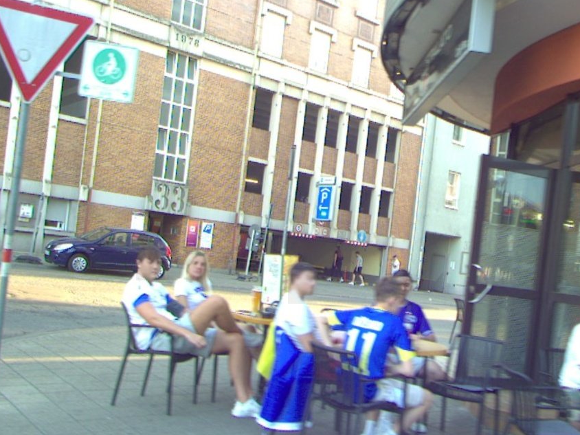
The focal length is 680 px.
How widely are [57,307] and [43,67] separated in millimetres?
7295

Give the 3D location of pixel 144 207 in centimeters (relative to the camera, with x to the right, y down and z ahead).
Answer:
(-566, -33, 2715)

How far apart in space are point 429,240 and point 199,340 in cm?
3586

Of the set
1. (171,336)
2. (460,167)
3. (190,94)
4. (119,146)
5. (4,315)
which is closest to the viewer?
(171,336)

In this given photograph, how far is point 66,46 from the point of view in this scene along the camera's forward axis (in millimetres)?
5388

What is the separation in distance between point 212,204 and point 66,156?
6105mm

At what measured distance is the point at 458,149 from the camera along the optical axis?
123 feet

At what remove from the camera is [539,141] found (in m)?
7.96

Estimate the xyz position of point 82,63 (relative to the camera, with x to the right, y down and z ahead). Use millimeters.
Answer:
(-1555, -1110, 5337)

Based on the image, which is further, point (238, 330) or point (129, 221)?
point (129, 221)

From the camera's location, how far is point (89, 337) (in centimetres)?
902

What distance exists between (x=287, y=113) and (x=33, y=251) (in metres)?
13.1

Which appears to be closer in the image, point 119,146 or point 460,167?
point 119,146

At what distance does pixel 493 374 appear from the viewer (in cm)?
524

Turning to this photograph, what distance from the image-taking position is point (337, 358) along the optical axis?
425 centimetres

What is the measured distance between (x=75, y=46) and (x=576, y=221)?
16.0ft

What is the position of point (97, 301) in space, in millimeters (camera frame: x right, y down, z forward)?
(-3723, 1590, 13420)

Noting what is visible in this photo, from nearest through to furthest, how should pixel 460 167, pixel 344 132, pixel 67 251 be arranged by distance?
pixel 67 251
pixel 344 132
pixel 460 167

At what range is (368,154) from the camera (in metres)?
39.4

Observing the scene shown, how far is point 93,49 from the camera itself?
5363mm

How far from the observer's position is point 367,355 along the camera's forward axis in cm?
431

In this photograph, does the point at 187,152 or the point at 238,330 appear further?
the point at 187,152

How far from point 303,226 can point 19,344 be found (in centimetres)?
2393
